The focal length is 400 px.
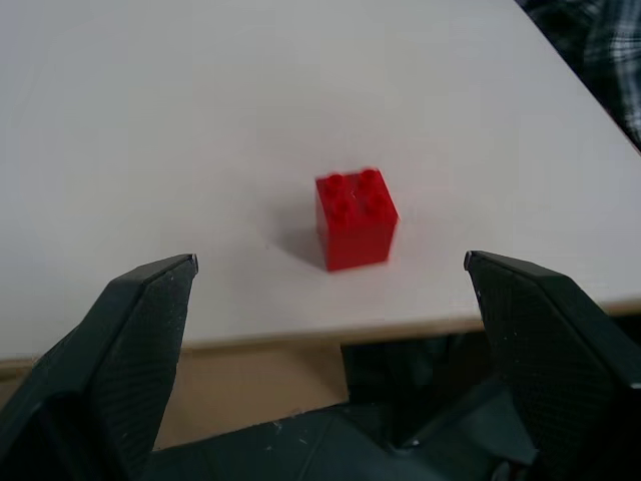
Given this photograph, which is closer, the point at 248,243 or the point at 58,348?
the point at 58,348

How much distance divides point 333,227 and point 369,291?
39 mm

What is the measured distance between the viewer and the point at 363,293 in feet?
0.59

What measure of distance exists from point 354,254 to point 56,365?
132mm

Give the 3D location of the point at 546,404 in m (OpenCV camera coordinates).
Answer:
(0.041, 0.029, 0.069)

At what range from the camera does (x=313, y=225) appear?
202mm

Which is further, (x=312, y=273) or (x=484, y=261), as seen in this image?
(x=312, y=273)

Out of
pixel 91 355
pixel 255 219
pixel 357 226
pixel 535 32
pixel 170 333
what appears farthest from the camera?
pixel 535 32

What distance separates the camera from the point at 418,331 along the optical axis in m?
0.17

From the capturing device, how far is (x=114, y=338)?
62mm

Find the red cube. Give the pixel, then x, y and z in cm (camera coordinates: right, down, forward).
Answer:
(356, 217), at (1.7, -0.8, 16.3)

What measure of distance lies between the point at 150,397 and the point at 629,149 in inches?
11.06

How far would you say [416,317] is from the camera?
174mm

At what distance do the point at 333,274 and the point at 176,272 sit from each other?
0.350ft

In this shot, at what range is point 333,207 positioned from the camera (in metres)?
0.16

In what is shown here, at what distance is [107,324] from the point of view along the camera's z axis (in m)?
0.06

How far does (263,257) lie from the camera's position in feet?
0.63

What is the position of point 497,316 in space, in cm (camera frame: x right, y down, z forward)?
(4.1, 1.7, 8.8)
